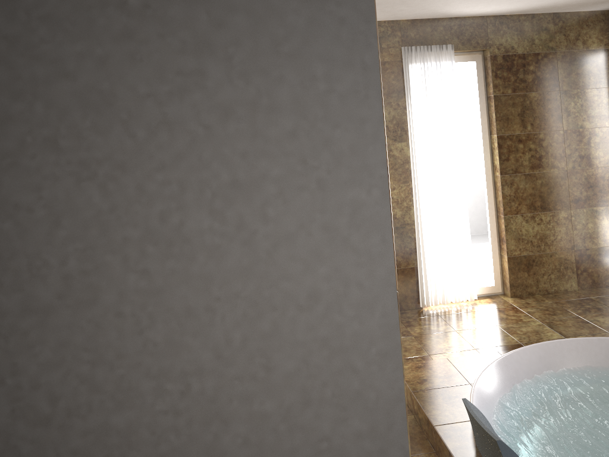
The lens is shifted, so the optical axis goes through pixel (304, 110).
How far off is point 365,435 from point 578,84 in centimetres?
485

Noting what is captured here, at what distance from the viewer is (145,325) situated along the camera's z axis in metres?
0.49

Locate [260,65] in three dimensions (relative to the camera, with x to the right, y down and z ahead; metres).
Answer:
(-0.04, -0.04, 0.52)

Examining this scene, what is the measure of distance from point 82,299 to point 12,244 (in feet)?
0.27

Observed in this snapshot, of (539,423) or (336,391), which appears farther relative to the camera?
(539,423)

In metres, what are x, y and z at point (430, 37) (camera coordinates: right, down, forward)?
(1.11, -0.64, 4.53)

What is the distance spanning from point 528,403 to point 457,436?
0.55 meters

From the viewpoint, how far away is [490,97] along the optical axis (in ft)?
15.2

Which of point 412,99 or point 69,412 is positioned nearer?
point 69,412

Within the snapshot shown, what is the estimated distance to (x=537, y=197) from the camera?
4577mm

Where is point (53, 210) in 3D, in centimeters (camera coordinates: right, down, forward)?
(-24, 10, 49)

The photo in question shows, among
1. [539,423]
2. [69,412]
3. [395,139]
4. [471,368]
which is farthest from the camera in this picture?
[395,139]

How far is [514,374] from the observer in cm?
292

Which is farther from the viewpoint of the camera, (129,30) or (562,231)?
(562,231)

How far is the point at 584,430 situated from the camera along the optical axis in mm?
2427

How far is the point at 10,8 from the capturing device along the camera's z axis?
0.49 metres

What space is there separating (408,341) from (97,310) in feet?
12.2

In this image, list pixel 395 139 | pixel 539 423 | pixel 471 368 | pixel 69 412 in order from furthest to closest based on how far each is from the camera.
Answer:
pixel 395 139 > pixel 471 368 > pixel 539 423 > pixel 69 412

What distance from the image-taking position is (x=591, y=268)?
15.1 ft

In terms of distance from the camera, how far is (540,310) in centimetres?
417

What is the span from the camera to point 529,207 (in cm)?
456

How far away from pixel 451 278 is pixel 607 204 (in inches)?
63.4

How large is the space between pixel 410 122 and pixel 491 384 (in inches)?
84.6
